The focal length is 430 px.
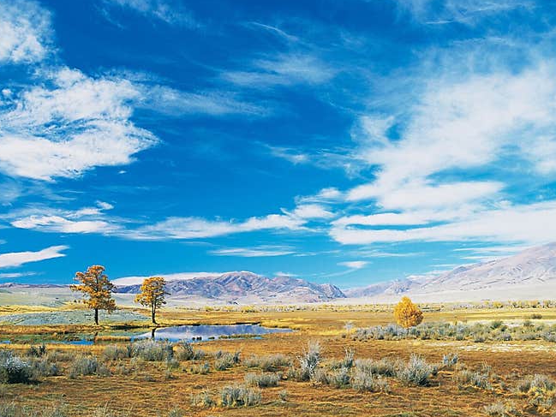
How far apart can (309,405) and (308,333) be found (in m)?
33.0

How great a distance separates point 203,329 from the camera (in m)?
54.6

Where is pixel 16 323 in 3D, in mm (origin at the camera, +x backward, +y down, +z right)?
(-53790, 14268, -32295)

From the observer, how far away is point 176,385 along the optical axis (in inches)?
595

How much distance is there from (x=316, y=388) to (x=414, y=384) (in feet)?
11.2

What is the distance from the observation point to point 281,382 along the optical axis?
1580 centimetres

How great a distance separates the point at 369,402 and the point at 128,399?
6.90 meters

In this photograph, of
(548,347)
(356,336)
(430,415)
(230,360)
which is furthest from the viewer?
(356,336)

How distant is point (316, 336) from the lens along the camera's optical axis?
130 ft

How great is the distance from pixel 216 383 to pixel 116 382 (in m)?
3.60

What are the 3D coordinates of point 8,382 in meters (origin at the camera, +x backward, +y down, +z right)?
(-14.28, 5.73, -8.83)

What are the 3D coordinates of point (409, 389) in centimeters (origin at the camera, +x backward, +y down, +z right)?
(-1425, 599, 433)

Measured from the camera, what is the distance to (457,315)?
6852 centimetres

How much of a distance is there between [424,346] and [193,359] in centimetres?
1448

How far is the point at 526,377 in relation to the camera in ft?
48.8

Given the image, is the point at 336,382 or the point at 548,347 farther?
the point at 548,347

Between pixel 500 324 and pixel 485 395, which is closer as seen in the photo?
pixel 485 395

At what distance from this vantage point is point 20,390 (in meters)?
13.1

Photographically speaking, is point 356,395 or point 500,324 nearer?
point 356,395

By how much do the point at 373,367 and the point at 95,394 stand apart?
9936 mm

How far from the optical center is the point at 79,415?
980 cm

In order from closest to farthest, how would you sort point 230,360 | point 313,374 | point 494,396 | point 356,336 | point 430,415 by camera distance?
1. point 430,415
2. point 494,396
3. point 313,374
4. point 230,360
5. point 356,336

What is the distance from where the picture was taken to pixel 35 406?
1069 cm
